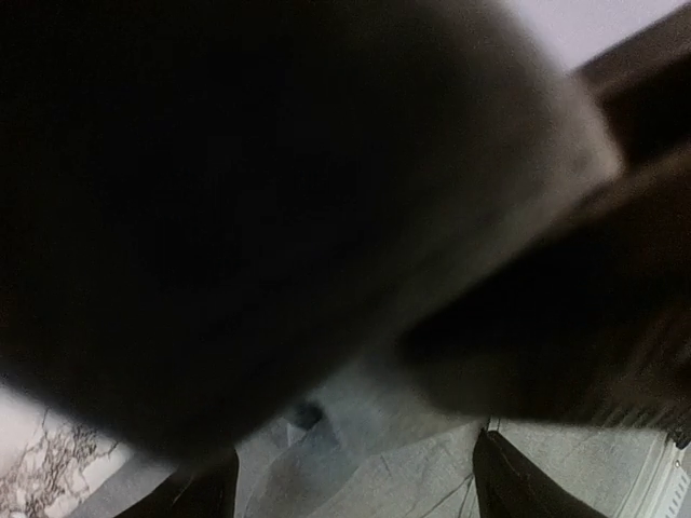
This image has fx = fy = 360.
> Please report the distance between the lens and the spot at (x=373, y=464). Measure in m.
0.246 m.
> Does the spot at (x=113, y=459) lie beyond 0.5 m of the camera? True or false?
False.
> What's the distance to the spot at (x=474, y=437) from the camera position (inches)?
10.3 in.
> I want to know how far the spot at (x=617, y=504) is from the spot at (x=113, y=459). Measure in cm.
46.8 cm.
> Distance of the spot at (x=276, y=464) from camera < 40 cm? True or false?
True.
